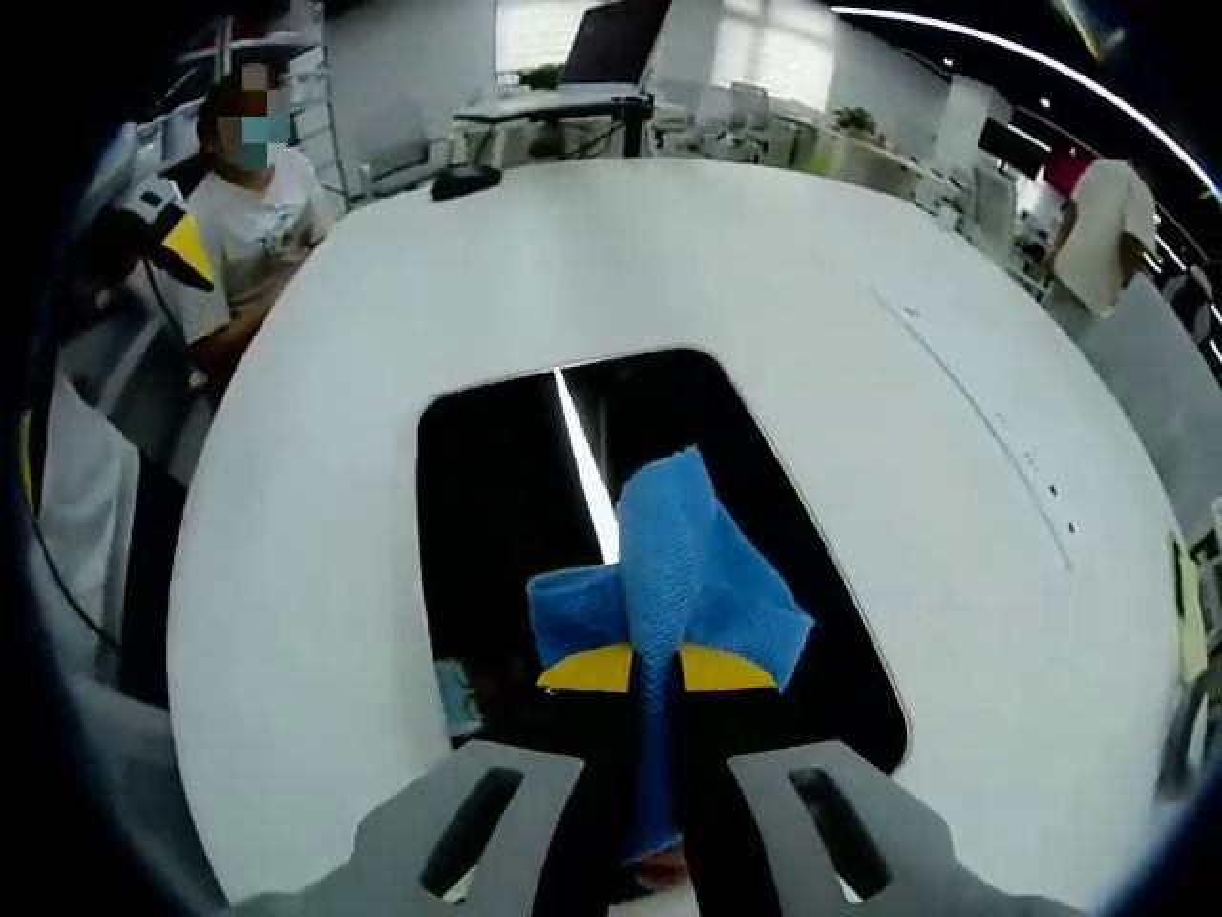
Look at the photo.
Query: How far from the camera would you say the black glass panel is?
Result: 15.6 centimeters
